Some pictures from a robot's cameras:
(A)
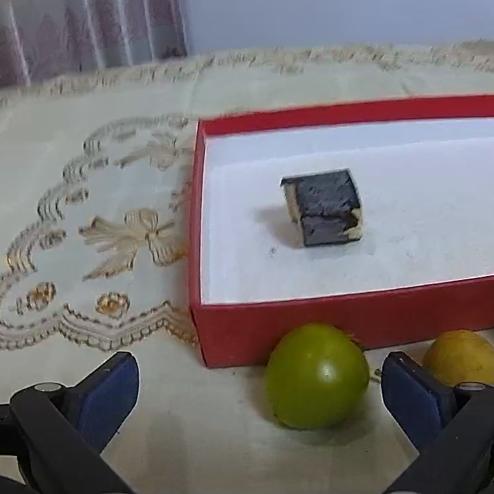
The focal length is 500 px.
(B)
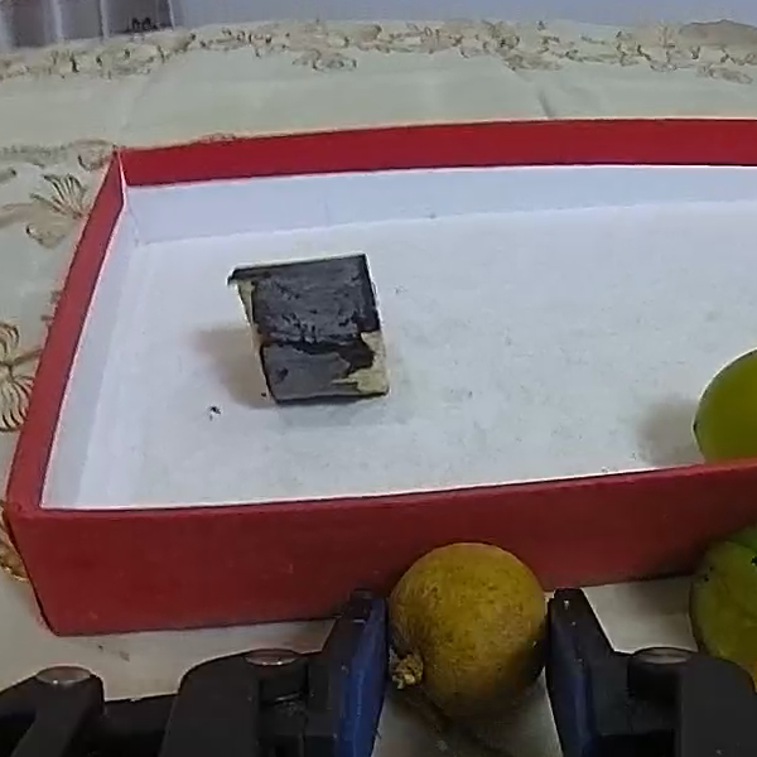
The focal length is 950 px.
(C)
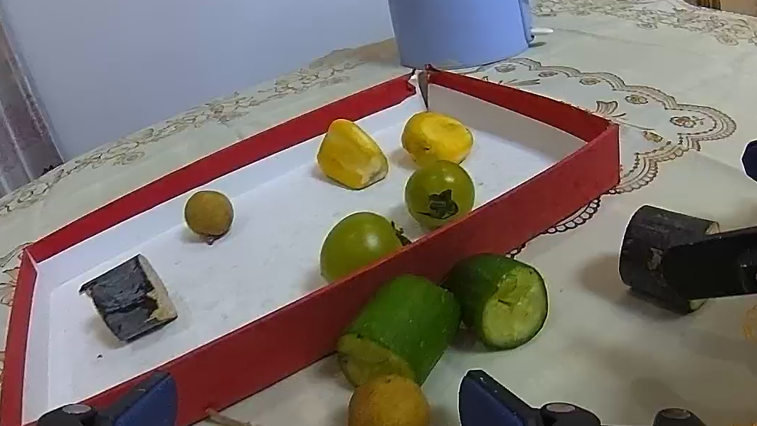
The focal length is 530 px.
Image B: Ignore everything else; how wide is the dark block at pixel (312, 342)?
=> 3.0 cm
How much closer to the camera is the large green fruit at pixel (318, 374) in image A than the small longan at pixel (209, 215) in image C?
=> 15.2 cm
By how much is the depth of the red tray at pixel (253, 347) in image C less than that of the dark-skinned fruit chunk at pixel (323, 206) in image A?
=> 4.1 cm
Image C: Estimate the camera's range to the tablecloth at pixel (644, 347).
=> 16.2 cm
